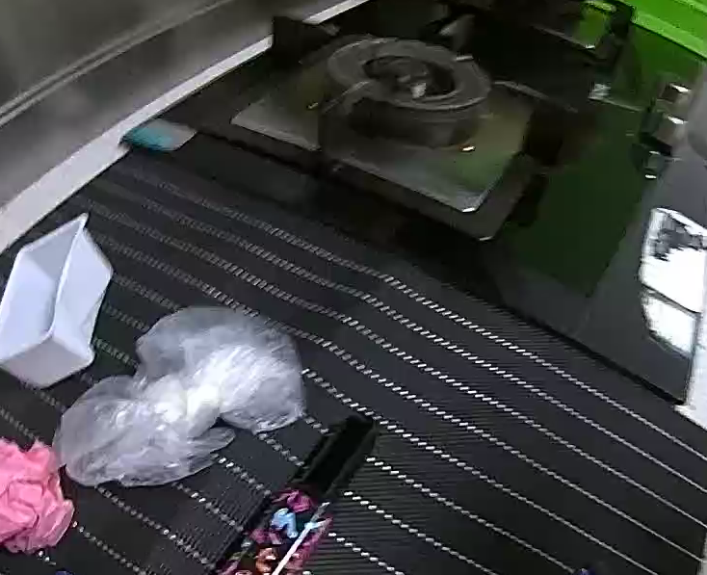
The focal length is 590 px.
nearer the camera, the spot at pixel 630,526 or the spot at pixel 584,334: The spot at pixel 630,526
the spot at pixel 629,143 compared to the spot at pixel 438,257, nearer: The spot at pixel 438,257
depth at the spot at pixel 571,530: 24.2 cm
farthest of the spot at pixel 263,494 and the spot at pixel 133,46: The spot at pixel 133,46
